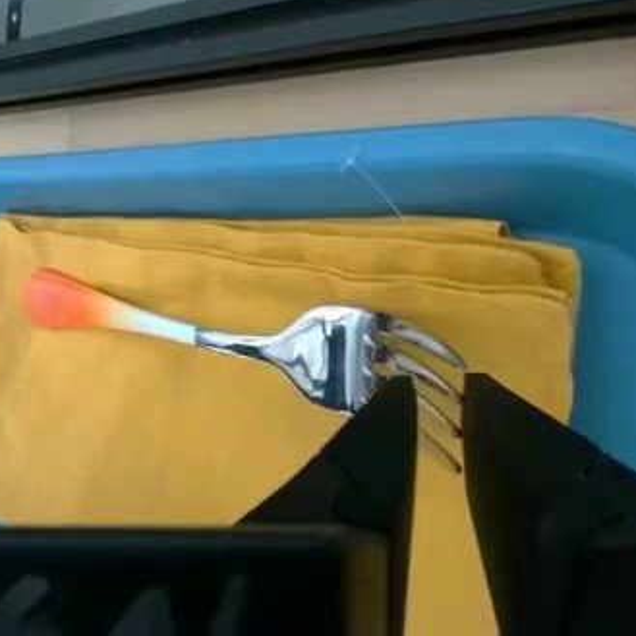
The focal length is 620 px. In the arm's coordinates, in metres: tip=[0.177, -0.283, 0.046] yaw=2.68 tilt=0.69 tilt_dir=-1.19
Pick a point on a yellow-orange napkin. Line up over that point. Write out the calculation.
Yellow-orange napkin: at (142, 426)
Going straight down, the gripper lands at: (511, 384)
Error right in the picture: about -0.113 m
Error up in the picture: about -0.017 m
Picture right, in the arm's axes = (cos(yaw), sin(yaw)) = (cos(2.68), sin(2.68)) = (-0.895, 0.445)
Picture up, in the arm's axes = (-sin(yaw), cos(yaw)) = (-0.445, -0.895)
Move = error right * picture right + error up * picture up = -0.113 * (-0.895, 0.445) + (-0.017) * (-0.445, -0.895) = (0.109, -0.035) m
Target = tip + move = (0.177, -0.283) + (0.109, -0.035) = (0.286, -0.318) m
Distance to move = sqrt(0.109^2 + (-0.035)^2) = 0.114 m
Already lined up (within 0.02 m)? 0.114 >= 0.02, so no
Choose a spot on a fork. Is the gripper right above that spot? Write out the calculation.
Fork: at (258, 339)
Going straight down, the gripper lands at: (511, 384)
Error right in the picture: about -0.066 m
Error up in the picture: about 0.010 m
Picture right, in the arm's axes = (cos(yaw), sin(yaw)) = (cos(2.68), sin(2.68)) = (-0.895, 0.445)
Picture up, in the arm's axes = (-sin(yaw), cos(yaw)) = (-0.445, -0.895)
Move = error right * picture right + error up * picture up = -0.066 * (-0.895, 0.445) + 0.010 * (-0.445, -0.895) = (0.055, -0.038) m
Target = tip + move = (0.177, -0.283) + (0.055, -0.038) = (0.232, -0.321) m
Distance to move = sqrt(0.055^2 + (-0.038)^2) = 0.067 m
Lined up (within 0.02 m)? 0.067 >= 0.02, so no
